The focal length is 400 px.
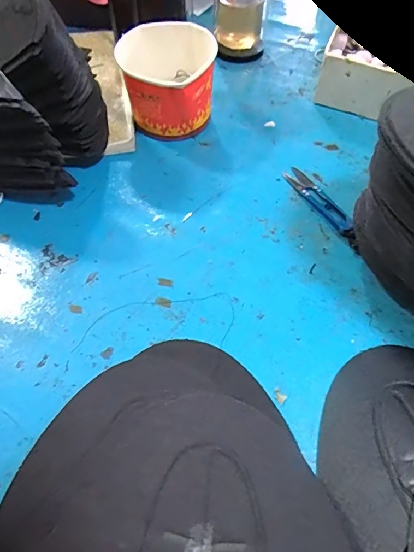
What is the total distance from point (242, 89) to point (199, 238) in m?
0.279

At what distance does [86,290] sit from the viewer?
36.4cm

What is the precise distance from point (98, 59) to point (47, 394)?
1.559 feet

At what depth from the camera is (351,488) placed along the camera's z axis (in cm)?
27.0

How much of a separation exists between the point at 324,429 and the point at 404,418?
0.199 feet

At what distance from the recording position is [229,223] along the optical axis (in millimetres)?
413

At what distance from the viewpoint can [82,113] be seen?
40.5 centimetres

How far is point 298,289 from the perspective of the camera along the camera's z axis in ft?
1.200

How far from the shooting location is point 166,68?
1.654 ft

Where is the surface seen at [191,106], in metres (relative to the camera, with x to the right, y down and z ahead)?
(-0.017, -0.189, 0.442)

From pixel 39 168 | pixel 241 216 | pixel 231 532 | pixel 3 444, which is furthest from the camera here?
pixel 241 216

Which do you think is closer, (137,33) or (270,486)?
(270,486)

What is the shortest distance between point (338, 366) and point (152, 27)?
0.428 meters

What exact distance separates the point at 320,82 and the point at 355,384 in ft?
1.258

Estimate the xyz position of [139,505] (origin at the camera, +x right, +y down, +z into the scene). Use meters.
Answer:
(-0.041, 0.138, 0.238)

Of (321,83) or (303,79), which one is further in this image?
(303,79)

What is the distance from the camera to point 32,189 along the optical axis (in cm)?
40.1

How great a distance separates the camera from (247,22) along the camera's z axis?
54.9 cm

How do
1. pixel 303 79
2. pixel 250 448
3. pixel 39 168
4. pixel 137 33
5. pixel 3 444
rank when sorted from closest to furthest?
1. pixel 250 448
2. pixel 3 444
3. pixel 39 168
4. pixel 137 33
5. pixel 303 79

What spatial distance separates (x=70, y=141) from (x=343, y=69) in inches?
13.12

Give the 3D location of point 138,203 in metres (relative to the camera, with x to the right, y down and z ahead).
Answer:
(-0.074, -0.079, 0.427)

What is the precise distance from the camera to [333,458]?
11.17 inches
